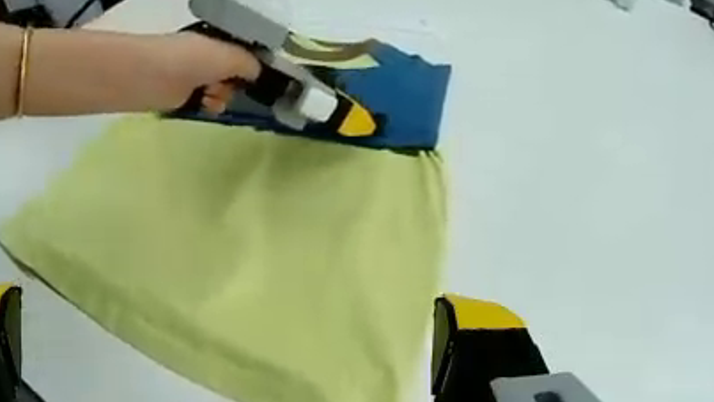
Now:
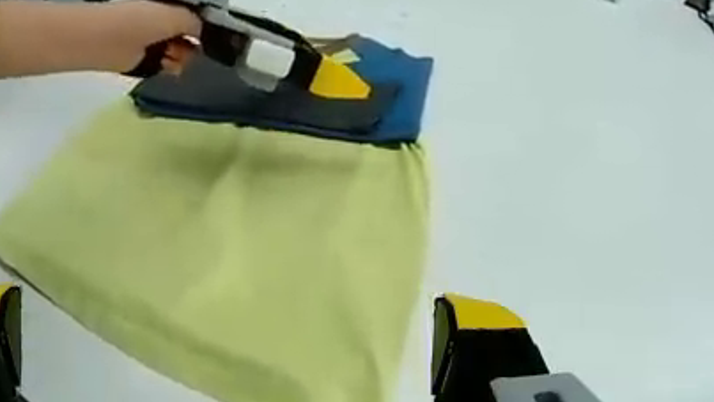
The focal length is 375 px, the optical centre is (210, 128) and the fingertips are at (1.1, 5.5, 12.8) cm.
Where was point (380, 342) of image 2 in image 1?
[396, 347]
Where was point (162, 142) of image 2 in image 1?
[185, 147]
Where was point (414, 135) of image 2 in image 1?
[433, 143]
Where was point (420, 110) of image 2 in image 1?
[438, 118]
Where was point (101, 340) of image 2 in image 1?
[122, 342]
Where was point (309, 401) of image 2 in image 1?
out of view
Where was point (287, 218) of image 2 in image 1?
[308, 224]
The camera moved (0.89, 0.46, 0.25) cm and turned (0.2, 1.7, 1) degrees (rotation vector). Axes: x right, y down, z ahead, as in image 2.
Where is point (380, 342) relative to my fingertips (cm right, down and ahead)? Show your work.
Same point in image 1: (396, 347)
Lens distortion: too large to triangulate
Estimated depth ≈ 16.8 cm
Right of the camera ≈ 9.4 cm
Down from the camera ≈ 11.9 cm
From the fingertips = (right, down, depth) - fingertips = (9.4, 11.9, 16.8) - (1.1, 5.5, 12.8) = (8.3, 6.4, 4.0) cm
Would closing now pinch that exact spot? no
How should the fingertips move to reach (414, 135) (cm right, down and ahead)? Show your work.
Same point in image 1: (433, 143)
Lens distortion: too large to triangulate
Estimated depth ≈ 27.8 cm
Right of the camera ≈ 16.9 cm
Down from the camera ≈ 0.6 cm
From the fingertips = (right, down, depth) - fingertips = (16.9, 0.6, 27.8) - (1.1, 5.5, 12.8) = (15.8, -4.9, 15.0) cm
Would closing now pinch that exact spot? no
